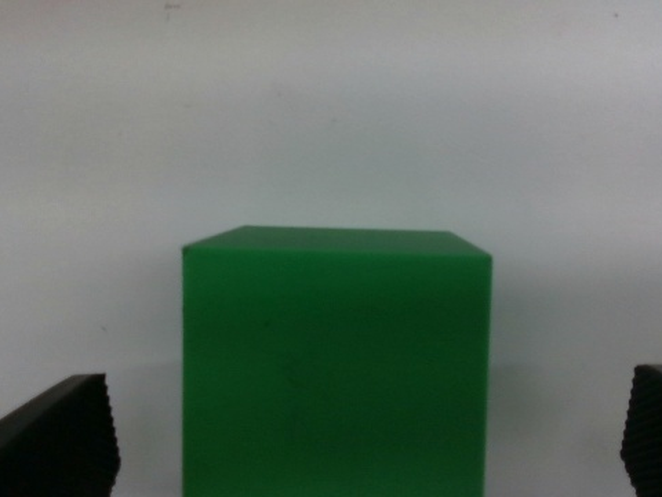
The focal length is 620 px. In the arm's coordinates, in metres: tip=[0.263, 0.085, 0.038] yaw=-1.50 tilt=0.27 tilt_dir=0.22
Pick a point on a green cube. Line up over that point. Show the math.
Green cube: at (335, 361)
Where the gripper would land: (385, 413)
Offset right in the picture ~ -0.008 m
Offset up in the picture ~ 0.013 m
Picture right, in the arm's axes = (cos(yaw), sin(yaw)) = (cos(-1.50), sin(-1.50)) = (0.071, -0.997)
Picture up, in the arm's axes = (-sin(yaw), cos(yaw)) = (0.997, 0.071)
Move = offset right * picture right + offset up * picture up = -0.008 * (0.071, -0.997) + 0.013 * (0.997, 0.071) = (0.012, 0.009) m
Target = tip + move = (0.263, 0.085) + (0.012, 0.009) = (0.275, 0.094) m
Distance to move = sqrt(0.012**2 + 0.009**2) = 0.015 m
Lined up already (within 0.02 m)? 0.015 < 0.02, so yes
